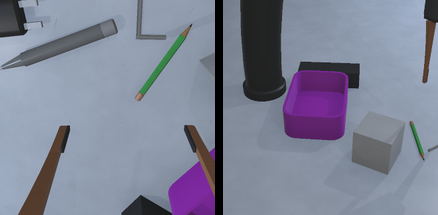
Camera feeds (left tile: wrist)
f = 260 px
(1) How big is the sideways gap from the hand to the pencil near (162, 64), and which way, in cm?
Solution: 4.3 right
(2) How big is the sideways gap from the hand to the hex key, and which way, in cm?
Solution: 1.7 right
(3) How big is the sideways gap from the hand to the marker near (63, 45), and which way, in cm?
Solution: 6.2 left
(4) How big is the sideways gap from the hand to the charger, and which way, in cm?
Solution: 11.5 left
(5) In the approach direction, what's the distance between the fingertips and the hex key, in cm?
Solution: 11.6
